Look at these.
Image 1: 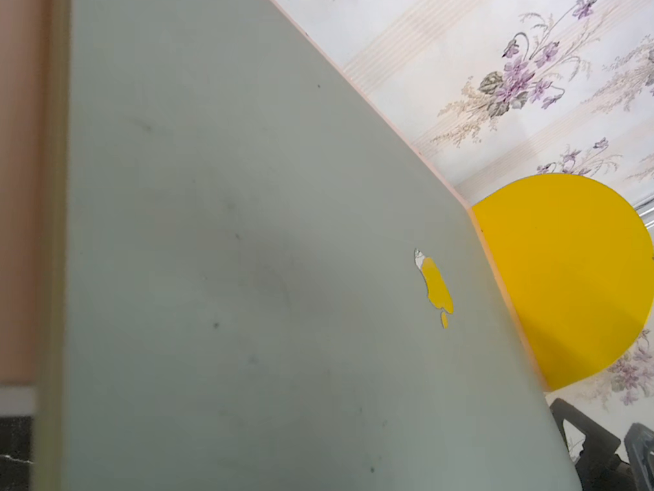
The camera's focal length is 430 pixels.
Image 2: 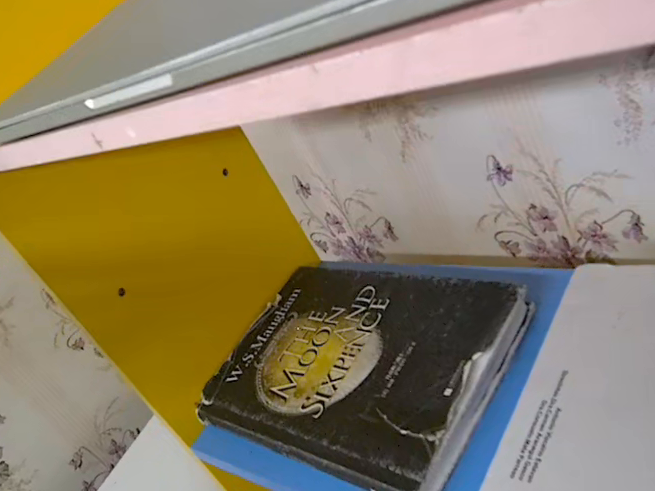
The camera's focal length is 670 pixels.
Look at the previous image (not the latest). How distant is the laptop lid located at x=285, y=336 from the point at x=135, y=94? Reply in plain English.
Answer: Approximately 59 millimetres.
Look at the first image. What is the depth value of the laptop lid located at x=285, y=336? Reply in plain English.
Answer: The camera is 105 millimetres from the laptop lid located at x=285, y=336.
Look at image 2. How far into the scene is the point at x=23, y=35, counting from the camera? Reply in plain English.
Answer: I'd say 422 millimetres.
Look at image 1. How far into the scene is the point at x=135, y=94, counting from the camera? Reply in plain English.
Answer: About 105 millimetres.
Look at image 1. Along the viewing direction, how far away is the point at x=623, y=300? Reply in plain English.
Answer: It's about 350 millimetres away.
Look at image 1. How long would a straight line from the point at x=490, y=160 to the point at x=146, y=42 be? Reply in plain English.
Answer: roughly 455 millimetres
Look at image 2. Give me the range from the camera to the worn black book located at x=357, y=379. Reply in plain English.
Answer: Estimated at 456 millimetres.
